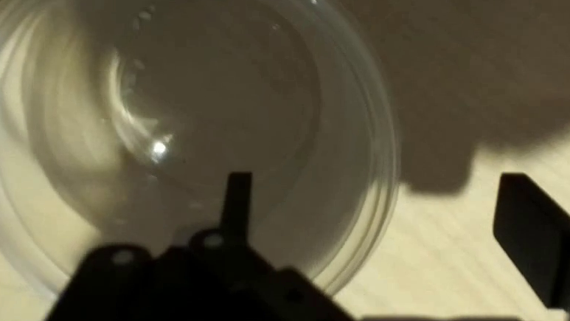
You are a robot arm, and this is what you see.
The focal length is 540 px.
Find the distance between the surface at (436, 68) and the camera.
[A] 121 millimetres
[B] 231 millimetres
[B]
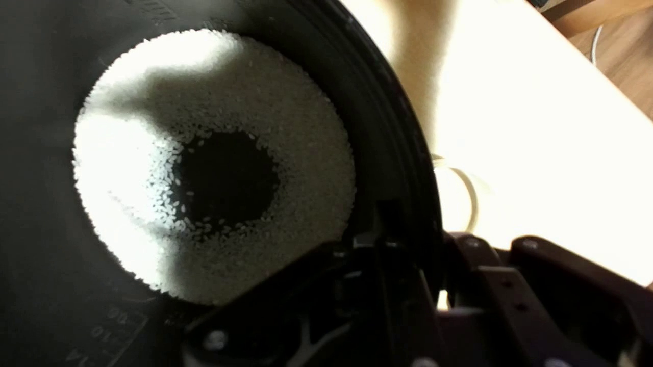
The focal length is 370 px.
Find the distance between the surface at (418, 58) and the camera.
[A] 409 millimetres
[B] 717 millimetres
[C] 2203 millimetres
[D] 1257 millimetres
[A]
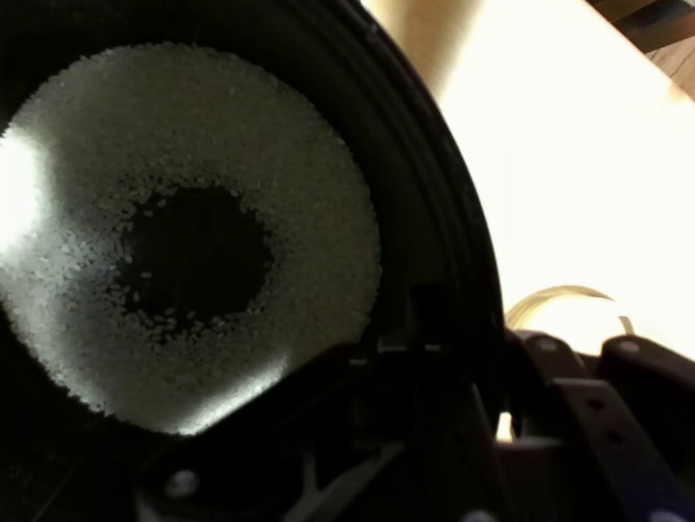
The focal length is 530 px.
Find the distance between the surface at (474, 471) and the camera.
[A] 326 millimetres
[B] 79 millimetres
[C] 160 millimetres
[B]
